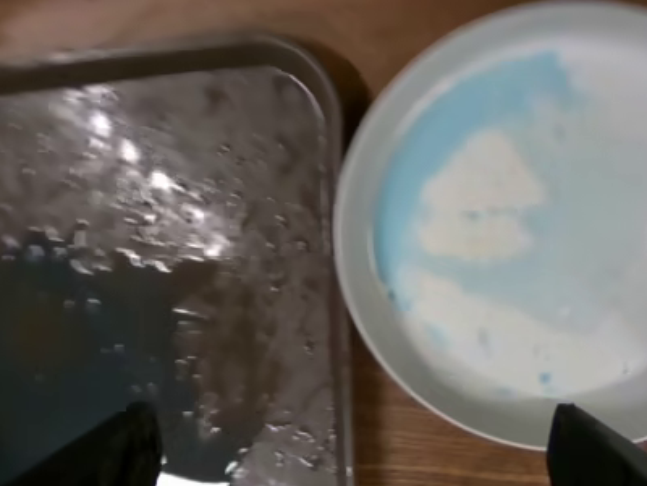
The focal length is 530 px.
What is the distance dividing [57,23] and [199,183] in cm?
13.0

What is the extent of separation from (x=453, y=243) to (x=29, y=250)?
0.818 ft

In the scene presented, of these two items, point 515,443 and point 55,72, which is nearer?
point 515,443

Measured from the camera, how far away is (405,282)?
253mm

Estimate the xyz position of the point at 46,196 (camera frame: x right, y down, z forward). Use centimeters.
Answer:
(-16.2, -2.7, 31.6)

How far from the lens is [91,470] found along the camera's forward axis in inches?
2.88

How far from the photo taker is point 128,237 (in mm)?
302

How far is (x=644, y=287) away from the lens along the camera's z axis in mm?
223

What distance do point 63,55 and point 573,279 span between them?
0.947ft

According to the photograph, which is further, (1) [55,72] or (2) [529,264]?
(1) [55,72]

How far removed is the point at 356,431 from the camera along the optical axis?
0.274 metres

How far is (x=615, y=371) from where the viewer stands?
0.750 feet

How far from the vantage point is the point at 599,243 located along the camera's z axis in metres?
0.227

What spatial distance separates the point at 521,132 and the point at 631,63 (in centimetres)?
5.2

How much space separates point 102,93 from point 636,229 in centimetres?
28.3

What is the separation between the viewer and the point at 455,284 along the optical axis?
0.807 ft

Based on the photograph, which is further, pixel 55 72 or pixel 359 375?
pixel 55 72

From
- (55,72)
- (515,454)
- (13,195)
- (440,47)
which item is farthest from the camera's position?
(13,195)

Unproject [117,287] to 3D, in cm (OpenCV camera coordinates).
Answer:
(-11.7, 2.5, 30.7)

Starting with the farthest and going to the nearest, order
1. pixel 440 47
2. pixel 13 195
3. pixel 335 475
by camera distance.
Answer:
1. pixel 13 195
2. pixel 335 475
3. pixel 440 47

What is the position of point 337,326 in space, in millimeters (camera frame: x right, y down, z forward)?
(8, 43, 270)

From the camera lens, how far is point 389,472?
27.1 centimetres

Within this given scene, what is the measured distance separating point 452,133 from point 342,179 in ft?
0.180
